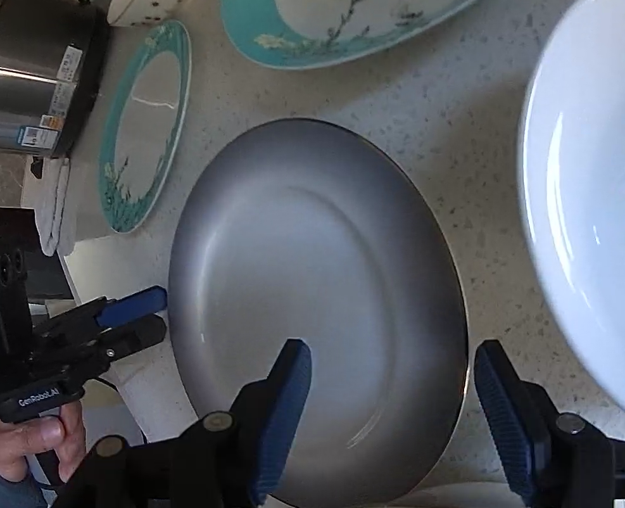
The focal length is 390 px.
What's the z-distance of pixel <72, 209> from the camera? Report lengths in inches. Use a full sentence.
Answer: The distance between the lens and pixel <72, 209> is 20.0 inches.
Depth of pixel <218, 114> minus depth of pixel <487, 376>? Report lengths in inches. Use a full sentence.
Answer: The additional distance from the camera to pixel <218, 114>, beyond pixel <487, 376>, is 6.1 inches.
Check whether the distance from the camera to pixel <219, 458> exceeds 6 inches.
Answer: No.
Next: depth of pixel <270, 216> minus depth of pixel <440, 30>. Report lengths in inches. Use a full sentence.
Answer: How much farther pixel <270, 216> is than pixel <440, 30> from the camera: 2.5 inches.
